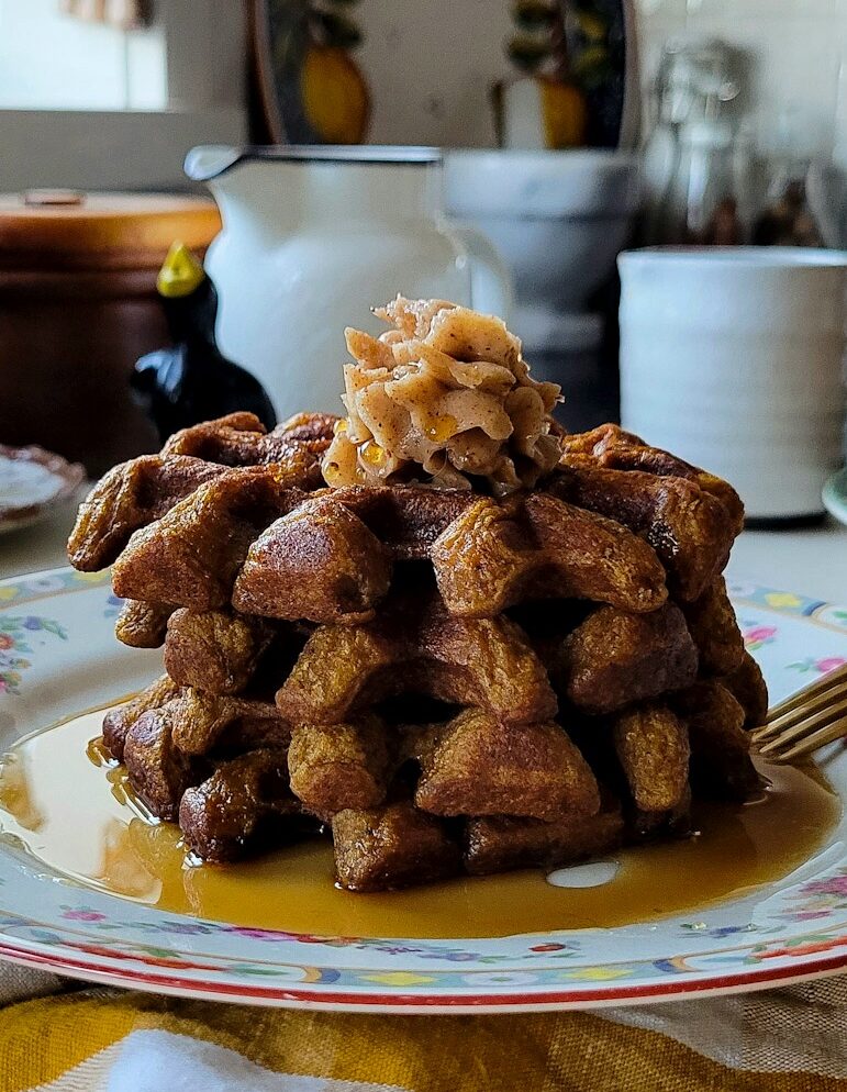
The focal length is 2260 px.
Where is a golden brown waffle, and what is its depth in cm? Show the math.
Position in the image: (399, 525)
Edge pixels: (80, 525), (734, 531)
Size in the image = √((734 − 80)² + (531 − 525)²) = 654 px
Real size ≈ 14.8 cm
Depth = focal length × real size / size in the image = 2260 × 14.8 / 654 = 51.1 cm
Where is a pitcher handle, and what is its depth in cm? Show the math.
Position in the image: (486, 273)
Edge pixels: (466, 224), (506, 324)
Size in the image = √((506 − 466)² + (324 − 224)²) = 108 px
Real size ≈ 3.9 cm
Depth = focal length × real size / size in the image = 2260 × 3.9 / 108 = 81.6 cm
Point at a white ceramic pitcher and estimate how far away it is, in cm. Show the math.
Position in the image: (331, 255)
Edge pixels: (216, 283), (469, 229)
Size in the image = √((469 − 216)² + (283 − 229)²) = 259 px
Real size ≈ 9.3 cm
Depth = focal length × real size / size in the image = 2260 × 9.3 / 259 = 81.2 cm
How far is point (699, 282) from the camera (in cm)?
75.9
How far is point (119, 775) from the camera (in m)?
0.552
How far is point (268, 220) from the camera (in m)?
0.821
